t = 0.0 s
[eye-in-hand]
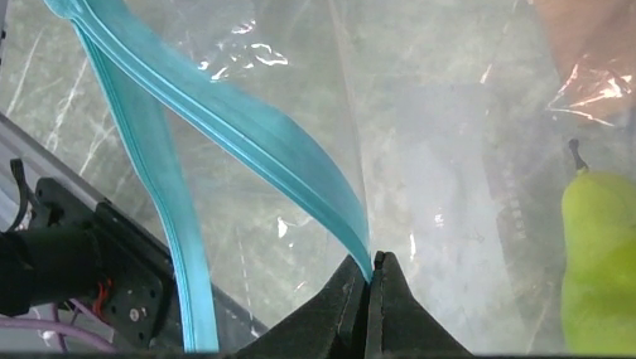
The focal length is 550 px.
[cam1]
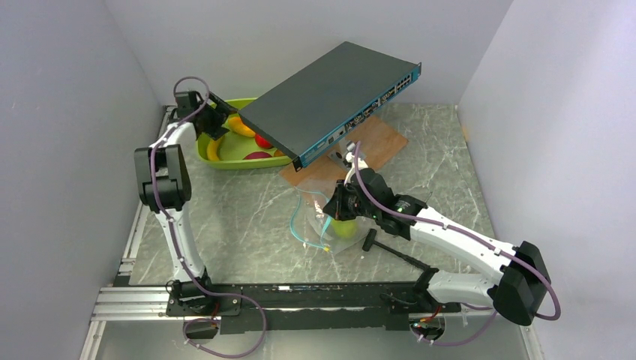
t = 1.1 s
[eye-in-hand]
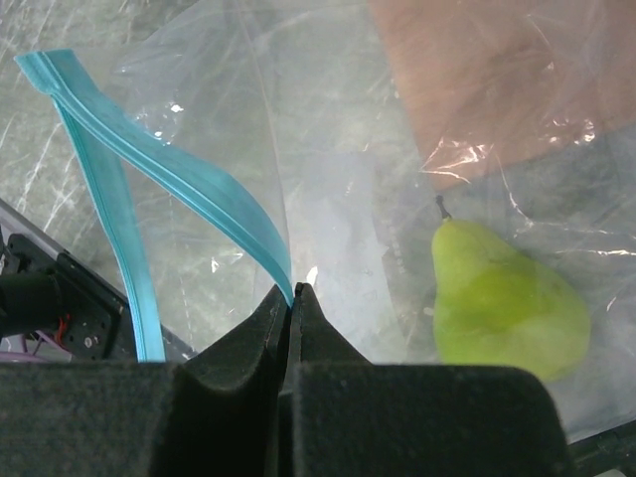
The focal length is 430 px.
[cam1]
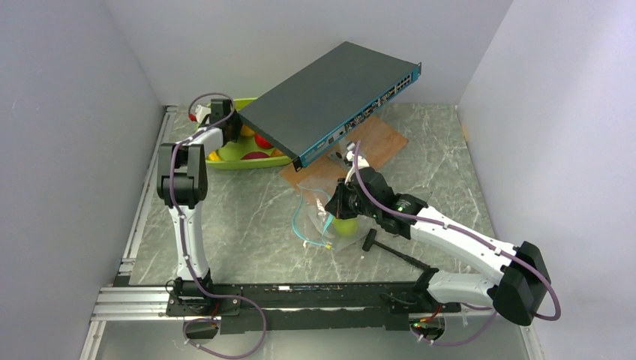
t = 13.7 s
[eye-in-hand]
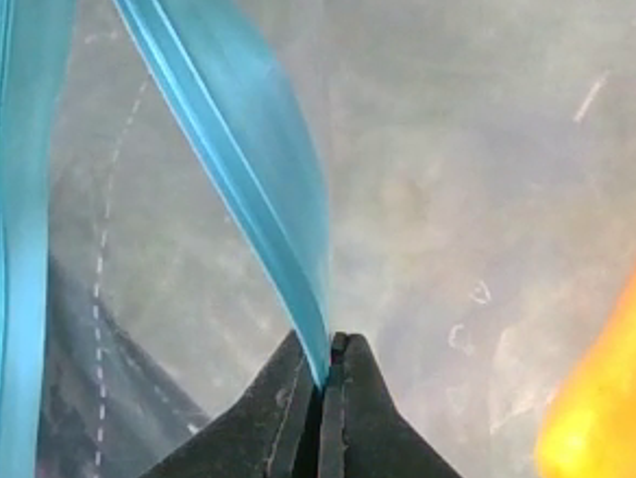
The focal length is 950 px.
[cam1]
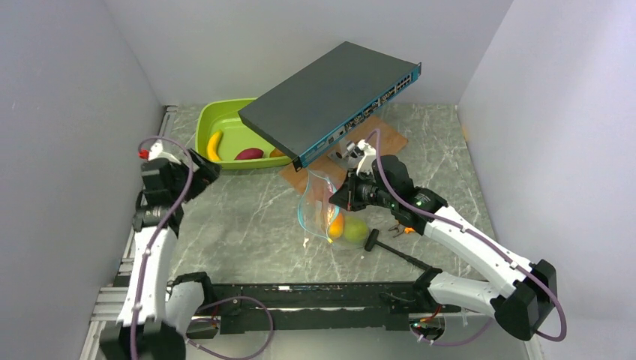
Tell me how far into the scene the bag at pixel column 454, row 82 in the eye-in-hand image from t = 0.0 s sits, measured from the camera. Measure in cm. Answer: 29.2 centimetres.
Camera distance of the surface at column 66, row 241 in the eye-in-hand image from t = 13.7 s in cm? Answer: 50.0 centimetres.
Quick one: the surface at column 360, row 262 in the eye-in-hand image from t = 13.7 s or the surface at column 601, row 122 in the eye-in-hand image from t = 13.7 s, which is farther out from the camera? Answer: The surface at column 360, row 262 in the eye-in-hand image from t = 13.7 s.
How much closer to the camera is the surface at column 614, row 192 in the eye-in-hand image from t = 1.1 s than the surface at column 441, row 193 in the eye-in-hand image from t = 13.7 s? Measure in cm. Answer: 13.6 centimetres.
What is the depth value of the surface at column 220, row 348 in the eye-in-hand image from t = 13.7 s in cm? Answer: 43.2 centimetres.
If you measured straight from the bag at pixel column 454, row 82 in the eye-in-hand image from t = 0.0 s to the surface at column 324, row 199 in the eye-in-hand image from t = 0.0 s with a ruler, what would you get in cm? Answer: 19.8 centimetres.
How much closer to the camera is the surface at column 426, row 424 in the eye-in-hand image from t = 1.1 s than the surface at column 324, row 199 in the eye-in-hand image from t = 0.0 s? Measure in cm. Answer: 8.6 centimetres.
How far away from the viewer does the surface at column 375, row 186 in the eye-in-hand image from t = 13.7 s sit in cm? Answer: 38.5 centimetres.
